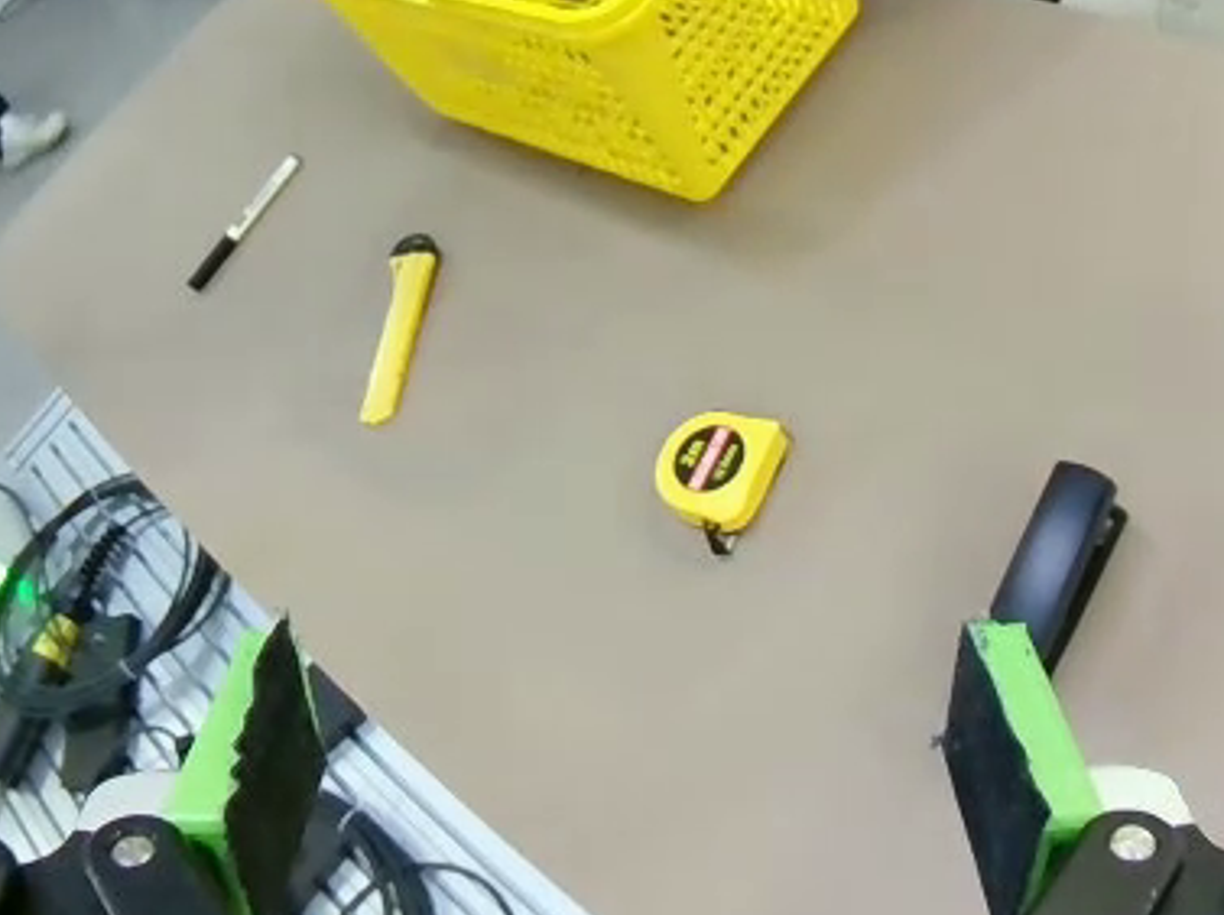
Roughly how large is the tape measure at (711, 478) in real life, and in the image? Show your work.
Real span ≈ 6.0 cm
Opposite edges: (688, 525), (742, 417)
Span in pixels = √((742 − 688)² + (525 − 417)²) = 121 px
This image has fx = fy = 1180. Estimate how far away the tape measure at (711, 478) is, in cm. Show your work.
Depth = focal length × real span ÷ span in pixels = 1180 × 6.0 ÷ 121 = 58.5 cm
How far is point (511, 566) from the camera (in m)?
0.671
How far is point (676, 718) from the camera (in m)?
0.562
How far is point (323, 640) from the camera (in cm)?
70.3
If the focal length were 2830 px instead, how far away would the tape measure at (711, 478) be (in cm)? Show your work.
Depth = focal length × real span ÷ span in pixels = 2830 × 6.0 ÷ 121 = 140.3 cm
